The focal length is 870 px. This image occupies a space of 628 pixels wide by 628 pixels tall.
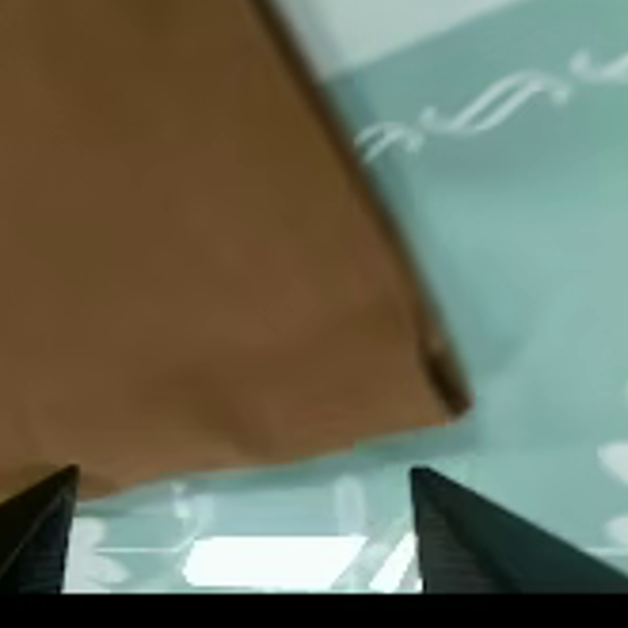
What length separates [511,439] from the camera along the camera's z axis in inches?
9.55

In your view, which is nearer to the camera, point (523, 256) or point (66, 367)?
point (523, 256)

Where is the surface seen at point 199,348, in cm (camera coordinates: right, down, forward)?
(-3.7, 1.1, 28.4)

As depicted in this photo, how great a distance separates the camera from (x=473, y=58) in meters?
0.203

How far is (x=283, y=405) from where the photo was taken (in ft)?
0.916

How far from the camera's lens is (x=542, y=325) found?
0.731 feet

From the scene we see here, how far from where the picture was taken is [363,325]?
0.249m

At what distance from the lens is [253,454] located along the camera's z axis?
295mm

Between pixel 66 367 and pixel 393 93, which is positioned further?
pixel 66 367

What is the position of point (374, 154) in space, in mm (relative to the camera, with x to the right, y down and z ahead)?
(15, -41, 224)

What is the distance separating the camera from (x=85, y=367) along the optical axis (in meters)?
0.316

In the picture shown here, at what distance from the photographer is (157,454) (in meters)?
0.319

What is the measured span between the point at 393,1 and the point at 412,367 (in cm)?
9.7

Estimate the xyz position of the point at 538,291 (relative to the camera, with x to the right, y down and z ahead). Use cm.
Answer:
(5.5, -0.6, 22.0)

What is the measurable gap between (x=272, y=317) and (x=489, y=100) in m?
0.093

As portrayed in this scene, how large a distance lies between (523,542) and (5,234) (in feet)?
0.721

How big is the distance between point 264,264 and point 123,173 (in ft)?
0.176

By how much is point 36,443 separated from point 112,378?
6.8 centimetres

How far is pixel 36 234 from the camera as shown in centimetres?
29.6

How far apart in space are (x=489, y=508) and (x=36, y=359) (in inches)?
8.29

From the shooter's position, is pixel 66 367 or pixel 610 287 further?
pixel 66 367
